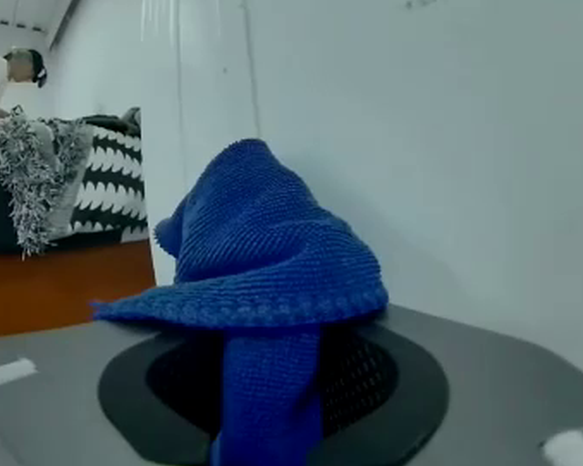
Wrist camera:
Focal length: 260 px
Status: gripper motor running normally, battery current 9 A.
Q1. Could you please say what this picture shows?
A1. A crumpled blue cloth is draped over a dark, rounded object on a grey surface, with a pale wall behind it and patterned fabrics in the background on the left.

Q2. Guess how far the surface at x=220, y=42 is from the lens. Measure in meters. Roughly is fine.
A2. about 0.11 metres

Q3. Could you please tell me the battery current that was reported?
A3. The reported battery current is 9 A.

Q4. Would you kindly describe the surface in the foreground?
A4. It is a smooth grey surface next to a plain, pale upright panel or wall.

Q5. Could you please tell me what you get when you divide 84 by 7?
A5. Dividing 84 by 7 gives 12.

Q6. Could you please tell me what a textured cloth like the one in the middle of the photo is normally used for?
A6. A cloth like that is normally used for wiping or drying things.

